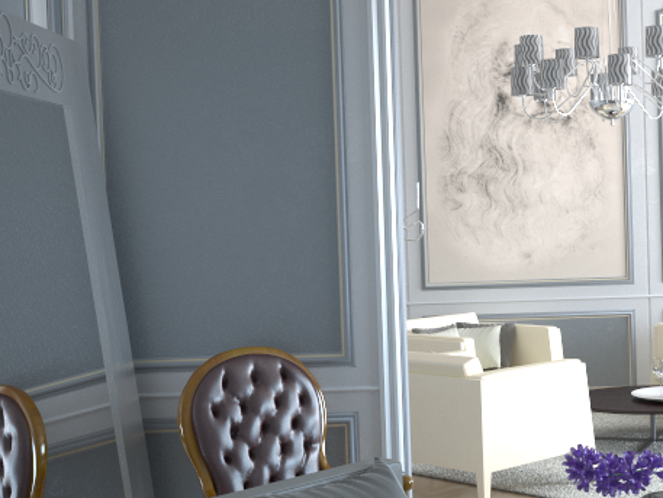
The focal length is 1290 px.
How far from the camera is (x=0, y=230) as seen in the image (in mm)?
3276

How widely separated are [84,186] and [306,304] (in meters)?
0.79

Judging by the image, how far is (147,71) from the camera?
13.9 feet

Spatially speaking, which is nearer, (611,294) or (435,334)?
(435,334)

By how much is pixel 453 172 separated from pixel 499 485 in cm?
262

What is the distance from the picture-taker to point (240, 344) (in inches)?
167

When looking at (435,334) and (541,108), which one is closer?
(435,334)

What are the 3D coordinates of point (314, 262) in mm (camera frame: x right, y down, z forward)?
(-53, 42, 4214)

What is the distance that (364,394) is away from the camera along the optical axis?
4210mm

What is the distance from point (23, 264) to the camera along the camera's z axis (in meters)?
3.40

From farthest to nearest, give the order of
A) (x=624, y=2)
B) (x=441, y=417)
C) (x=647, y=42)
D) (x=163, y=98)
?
(x=624, y=2)
(x=647, y=42)
(x=441, y=417)
(x=163, y=98)

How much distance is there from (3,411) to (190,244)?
124 centimetres

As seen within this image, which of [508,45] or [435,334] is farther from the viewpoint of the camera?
[508,45]

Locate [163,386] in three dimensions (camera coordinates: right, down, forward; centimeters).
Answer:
(-54, 45, 428)

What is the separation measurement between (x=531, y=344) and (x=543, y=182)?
3.61 ft

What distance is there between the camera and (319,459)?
4.08 meters

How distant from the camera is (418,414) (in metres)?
5.45

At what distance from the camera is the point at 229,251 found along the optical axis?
4.24 metres

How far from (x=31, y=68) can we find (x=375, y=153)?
3.63 ft

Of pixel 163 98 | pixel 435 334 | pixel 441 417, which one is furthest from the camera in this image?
pixel 435 334

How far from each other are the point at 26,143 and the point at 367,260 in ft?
3.82

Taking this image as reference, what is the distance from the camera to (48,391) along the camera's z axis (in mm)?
3437

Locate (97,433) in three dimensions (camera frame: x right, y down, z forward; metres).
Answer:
(-0.66, 0.53, 3.78)
